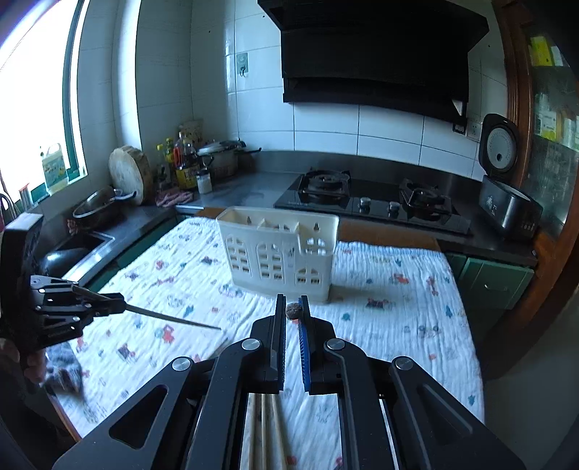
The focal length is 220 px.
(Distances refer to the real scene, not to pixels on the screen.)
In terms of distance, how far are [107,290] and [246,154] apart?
3.344ft

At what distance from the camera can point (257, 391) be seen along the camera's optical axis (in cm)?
6.7

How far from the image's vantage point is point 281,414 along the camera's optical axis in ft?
0.72

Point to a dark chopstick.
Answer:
(174, 318)

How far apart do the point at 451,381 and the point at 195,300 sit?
465 millimetres

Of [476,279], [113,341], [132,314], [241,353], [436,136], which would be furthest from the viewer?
[436,136]

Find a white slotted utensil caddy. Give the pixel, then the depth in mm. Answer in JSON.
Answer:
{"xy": [282, 253], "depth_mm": 341}

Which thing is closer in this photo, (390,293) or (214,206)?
(390,293)

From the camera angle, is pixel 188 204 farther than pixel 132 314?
Yes

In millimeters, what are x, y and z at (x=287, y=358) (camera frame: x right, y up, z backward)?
(-2, -162, -293)

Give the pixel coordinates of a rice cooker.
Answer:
(507,203)

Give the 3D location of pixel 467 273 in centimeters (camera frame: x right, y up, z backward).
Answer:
(61.0, -9.2, -57.7)

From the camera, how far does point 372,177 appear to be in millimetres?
1036

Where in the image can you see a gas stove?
(369, 195)

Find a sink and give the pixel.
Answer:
(80,250)

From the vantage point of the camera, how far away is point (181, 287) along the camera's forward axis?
0.42m

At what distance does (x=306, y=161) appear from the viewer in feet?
3.62

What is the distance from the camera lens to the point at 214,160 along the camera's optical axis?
103.0cm

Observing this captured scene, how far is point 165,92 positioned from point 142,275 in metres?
1.06

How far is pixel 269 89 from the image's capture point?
954 mm

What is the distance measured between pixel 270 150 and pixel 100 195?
2.936ft

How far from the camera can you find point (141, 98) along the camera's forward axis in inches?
29.18
